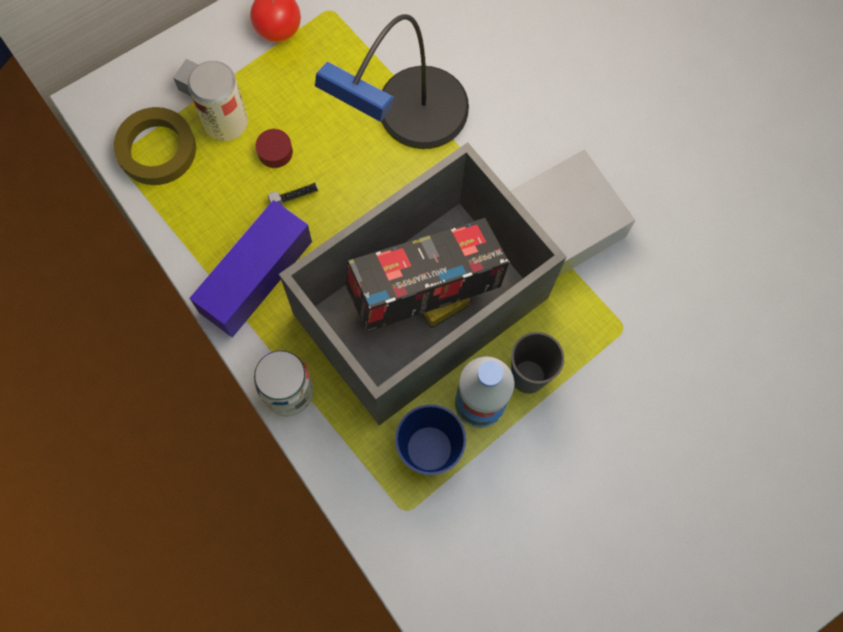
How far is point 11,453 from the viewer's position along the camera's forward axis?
220.9 cm

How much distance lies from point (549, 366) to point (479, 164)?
0.939 feet

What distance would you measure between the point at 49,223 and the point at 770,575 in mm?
1770

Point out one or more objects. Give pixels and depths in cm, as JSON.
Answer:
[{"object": "bolt", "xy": [292, 193], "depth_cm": 145.8}, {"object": "cup", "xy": [430, 439], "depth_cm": 137.1}]

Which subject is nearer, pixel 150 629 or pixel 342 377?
pixel 342 377

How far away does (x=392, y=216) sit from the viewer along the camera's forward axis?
4.364 feet

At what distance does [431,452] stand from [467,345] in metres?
0.159

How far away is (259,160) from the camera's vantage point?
1.490 metres

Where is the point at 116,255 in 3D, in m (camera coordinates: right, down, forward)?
(-0.705, -0.140, 2.346)

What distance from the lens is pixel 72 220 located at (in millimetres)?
2369

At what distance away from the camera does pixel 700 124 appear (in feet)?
4.997

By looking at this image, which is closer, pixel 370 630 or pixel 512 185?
pixel 512 185

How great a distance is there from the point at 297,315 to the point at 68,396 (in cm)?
107.5

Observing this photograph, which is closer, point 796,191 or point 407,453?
point 407,453

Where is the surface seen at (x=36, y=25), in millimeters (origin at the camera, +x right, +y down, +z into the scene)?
(-567, -428, 1495)

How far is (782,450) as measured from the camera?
4.529 feet

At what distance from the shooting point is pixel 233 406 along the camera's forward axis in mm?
2248

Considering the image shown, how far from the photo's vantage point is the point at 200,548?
7.075 ft
